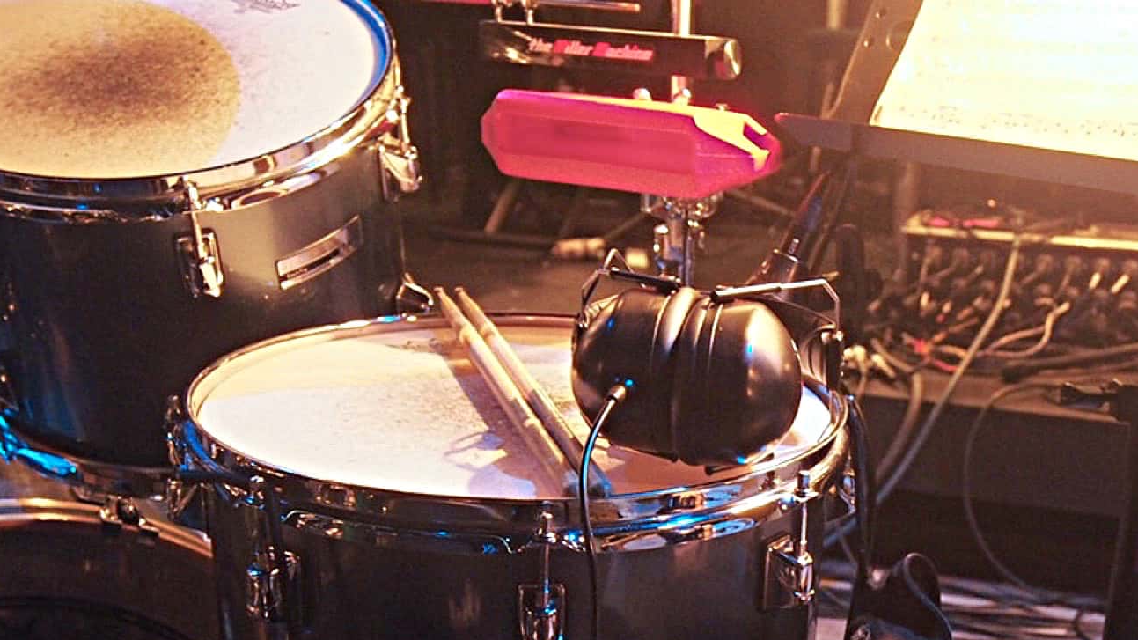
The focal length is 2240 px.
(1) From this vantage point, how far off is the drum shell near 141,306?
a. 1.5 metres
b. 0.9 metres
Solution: a
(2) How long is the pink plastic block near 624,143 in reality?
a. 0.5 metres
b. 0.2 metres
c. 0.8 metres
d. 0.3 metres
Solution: b
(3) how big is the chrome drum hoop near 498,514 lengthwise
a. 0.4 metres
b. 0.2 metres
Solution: a
